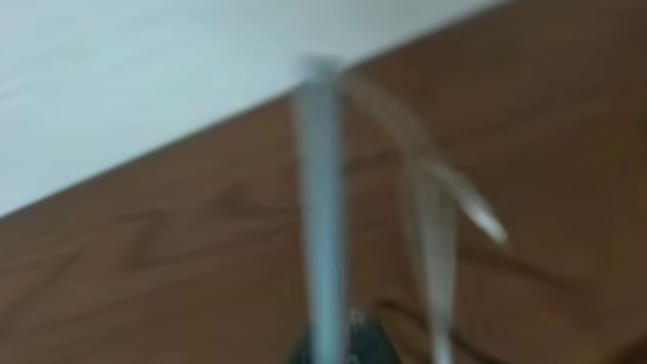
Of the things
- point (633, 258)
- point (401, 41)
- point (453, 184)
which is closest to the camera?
point (633, 258)

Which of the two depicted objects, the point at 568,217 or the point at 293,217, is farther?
the point at 293,217

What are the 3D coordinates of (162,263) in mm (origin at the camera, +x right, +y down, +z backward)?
(-139, 71, -520)

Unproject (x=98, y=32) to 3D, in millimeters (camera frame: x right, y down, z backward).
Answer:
(-156, -104, -410)

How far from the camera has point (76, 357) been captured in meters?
0.506

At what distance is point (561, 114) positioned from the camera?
1.591ft

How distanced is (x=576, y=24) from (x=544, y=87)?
0.222 feet

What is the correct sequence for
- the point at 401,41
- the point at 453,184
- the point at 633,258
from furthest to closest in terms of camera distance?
the point at 401,41
the point at 453,184
the point at 633,258

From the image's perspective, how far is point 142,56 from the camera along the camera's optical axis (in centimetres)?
44.5

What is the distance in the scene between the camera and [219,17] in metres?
0.434

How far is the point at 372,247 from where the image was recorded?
18.93 inches

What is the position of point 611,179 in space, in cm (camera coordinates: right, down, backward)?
(22.1, -0.2, -45.7)

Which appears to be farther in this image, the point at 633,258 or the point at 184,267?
the point at 184,267

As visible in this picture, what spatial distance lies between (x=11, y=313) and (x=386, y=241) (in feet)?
1.122

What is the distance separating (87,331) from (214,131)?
20.7cm

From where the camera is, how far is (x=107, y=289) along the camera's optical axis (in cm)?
52.3

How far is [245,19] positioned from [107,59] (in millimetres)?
105

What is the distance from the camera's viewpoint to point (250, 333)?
1.567ft

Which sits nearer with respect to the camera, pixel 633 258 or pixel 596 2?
pixel 633 258

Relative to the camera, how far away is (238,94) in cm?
52.2

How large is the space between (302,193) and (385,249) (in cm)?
8.7

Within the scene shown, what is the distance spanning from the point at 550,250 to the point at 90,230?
0.397 meters

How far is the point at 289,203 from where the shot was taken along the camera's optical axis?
51.3 centimetres
